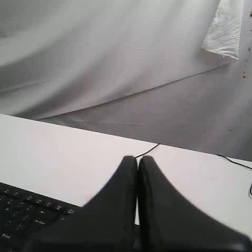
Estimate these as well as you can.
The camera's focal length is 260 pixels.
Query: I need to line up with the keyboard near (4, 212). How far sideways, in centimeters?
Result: 19.7 centimeters to the left.
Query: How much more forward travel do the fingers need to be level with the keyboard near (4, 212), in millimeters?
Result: 222 millimeters.
